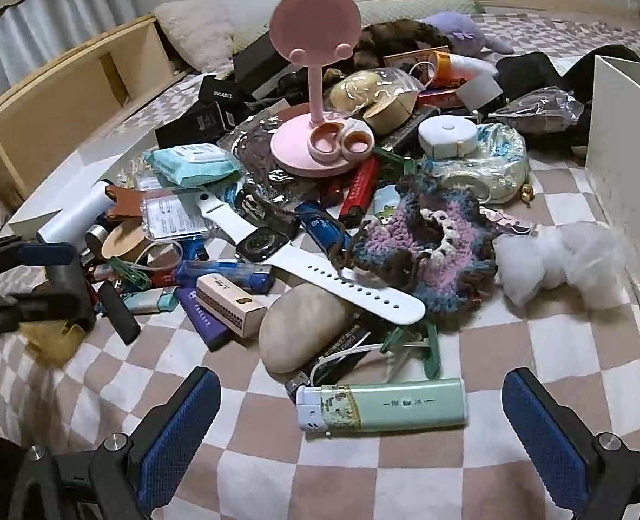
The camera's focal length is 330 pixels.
Which is closer to where the photo was taken from, the checkered bed located at 338,508 or the point at 551,309? Answer: The checkered bed located at 338,508, by the look of it.
What's the camera depth reading for the green lighter located at 387,411 in cm? Answer: The camera is 13.5 centimeters from the green lighter located at 387,411.
Find the depth of the point at 402,391. I need it in cm. Answer: Depth: 13.9 centimeters.
Compute the norm of the vector from the green lighter located at 387,411 to the checkered bed located at 338,508. I need it in cm. Answer: Roughly 5.1 centimeters.
Guess how far the point at 321,191 is from the lens. I need it in cm. Answer: Around 28.8 centimeters.
Looking at this photo, what's the depth of the point at 132,68 in cm? Answer: About 94.0 centimeters from the camera.
which is nearer, the point at 573,448 or the point at 314,217 Answer: Pretty sure it's the point at 573,448.
